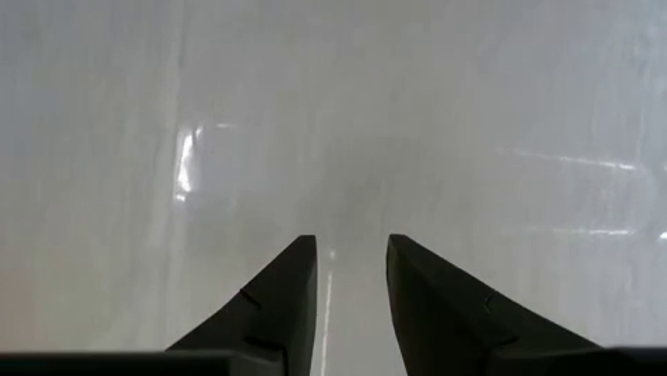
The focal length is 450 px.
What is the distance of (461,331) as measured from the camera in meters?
0.070

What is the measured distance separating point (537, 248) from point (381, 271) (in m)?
0.095

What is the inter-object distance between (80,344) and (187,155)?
4.50 inches

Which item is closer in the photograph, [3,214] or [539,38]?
[3,214]

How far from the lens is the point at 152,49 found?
0.237 m

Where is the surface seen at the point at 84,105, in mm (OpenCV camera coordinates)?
(-131, -43, 233)

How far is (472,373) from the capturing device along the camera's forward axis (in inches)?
2.67

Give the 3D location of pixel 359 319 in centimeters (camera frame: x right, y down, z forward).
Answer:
(1.4, 7.3, 25.7)

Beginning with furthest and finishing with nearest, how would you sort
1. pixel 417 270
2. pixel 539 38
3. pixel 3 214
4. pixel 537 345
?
pixel 539 38 → pixel 3 214 → pixel 417 270 → pixel 537 345

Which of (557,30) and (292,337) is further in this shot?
(557,30)

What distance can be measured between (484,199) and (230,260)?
148 millimetres

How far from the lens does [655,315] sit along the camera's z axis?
283mm

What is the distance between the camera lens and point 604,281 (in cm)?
27.8

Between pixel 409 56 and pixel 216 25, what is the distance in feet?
0.354

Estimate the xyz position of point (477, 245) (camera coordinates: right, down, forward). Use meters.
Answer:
(0.083, 0.033, 0.266)

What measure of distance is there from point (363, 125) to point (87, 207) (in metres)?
0.154

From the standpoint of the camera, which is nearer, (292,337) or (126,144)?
(292,337)

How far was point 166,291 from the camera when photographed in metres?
0.241

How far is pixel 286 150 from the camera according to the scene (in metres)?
0.249

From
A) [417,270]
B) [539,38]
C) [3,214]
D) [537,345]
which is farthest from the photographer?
[539,38]

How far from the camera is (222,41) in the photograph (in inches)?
9.55

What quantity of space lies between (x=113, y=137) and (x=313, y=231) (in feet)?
0.385

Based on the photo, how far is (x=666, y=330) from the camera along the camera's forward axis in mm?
285
